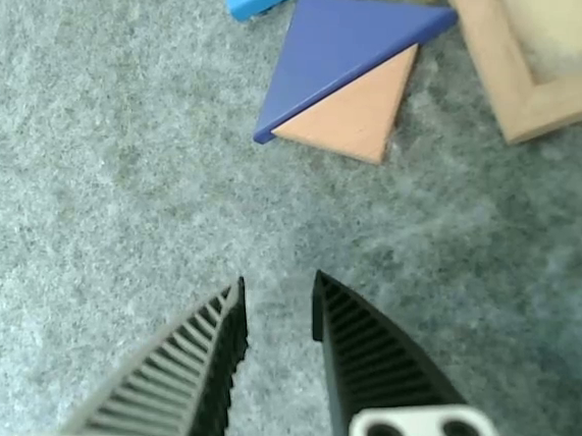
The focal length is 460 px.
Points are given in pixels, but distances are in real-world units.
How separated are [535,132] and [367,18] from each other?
56 mm

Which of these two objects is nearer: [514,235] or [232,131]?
[514,235]

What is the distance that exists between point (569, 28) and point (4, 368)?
9.48 inches

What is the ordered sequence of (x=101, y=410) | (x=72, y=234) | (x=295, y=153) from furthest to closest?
(x=72, y=234) > (x=295, y=153) > (x=101, y=410)

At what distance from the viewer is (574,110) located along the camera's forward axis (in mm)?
111

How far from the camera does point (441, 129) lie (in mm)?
131

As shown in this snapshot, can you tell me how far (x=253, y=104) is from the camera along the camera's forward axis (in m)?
0.158

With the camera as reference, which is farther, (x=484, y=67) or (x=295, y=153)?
(x=295, y=153)

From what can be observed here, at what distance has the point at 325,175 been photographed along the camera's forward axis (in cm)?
14.5

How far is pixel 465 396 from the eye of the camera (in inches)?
4.88

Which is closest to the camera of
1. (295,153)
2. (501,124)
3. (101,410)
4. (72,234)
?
(101,410)

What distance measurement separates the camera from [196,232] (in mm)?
163

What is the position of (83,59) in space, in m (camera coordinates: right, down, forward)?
(-0.087, -0.066, 0.193)

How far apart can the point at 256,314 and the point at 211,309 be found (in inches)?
1.78

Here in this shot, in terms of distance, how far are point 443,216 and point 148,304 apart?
109 millimetres

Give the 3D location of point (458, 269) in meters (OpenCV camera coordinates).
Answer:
(0.046, 0.014, 0.127)

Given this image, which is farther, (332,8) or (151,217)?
(151,217)

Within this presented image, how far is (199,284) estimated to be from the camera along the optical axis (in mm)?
161

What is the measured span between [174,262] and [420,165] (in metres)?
0.092

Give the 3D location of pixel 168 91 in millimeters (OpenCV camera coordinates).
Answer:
(-46, -48, 173)

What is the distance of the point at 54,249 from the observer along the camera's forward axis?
0.192 metres

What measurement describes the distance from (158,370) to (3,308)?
0.153 m

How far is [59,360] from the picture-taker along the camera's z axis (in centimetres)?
18.7
